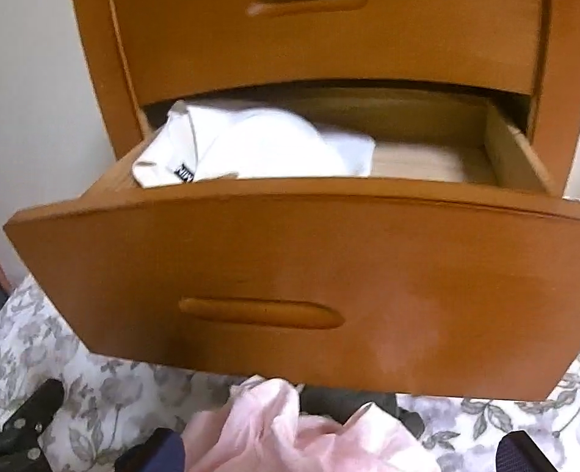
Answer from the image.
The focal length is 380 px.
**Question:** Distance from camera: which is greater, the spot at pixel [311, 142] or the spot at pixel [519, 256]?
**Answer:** spot at pixel [311, 142]

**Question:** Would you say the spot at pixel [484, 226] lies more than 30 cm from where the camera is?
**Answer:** No

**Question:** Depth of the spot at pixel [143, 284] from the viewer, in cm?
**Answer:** 21.6

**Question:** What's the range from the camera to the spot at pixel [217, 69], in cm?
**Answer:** 32.6

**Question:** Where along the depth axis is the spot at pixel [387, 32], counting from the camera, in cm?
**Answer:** 27.1

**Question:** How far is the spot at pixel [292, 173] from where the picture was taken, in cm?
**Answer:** 34.9

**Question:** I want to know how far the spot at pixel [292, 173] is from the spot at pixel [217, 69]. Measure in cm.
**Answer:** 12.5

